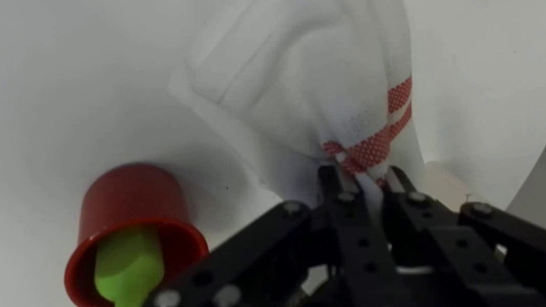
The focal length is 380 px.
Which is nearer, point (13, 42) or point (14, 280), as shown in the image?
point (13, 42)

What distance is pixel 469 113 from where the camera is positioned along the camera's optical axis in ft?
1.359

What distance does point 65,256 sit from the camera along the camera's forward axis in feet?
1.080

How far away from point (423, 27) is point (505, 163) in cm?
27.0

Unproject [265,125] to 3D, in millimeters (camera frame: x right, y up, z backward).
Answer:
(-4, 13, -178)

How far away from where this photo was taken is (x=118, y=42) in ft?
0.832

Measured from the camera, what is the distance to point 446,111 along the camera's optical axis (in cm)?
39.9

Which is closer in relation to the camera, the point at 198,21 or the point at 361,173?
the point at 361,173

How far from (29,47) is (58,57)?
1.6cm

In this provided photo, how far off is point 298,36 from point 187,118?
0.530 ft

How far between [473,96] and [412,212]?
0.339 meters

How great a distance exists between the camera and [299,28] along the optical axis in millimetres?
163

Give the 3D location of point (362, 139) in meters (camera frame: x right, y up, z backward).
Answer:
(0.037, 0.006, -0.157)

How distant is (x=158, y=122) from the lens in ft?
0.971

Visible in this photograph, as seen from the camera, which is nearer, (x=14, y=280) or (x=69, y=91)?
(x=69, y=91)

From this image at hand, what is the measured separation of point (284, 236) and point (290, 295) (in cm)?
2.3

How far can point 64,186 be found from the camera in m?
0.297

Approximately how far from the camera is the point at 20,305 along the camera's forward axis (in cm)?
33.8

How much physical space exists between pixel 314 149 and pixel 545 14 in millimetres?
359

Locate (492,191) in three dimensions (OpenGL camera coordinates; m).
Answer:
(0.306, -0.053, -0.518)

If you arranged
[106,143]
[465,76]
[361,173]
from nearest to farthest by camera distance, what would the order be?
[361,173] → [106,143] → [465,76]

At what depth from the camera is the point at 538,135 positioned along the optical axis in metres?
0.488

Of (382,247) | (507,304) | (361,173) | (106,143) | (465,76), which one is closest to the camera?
(507,304)
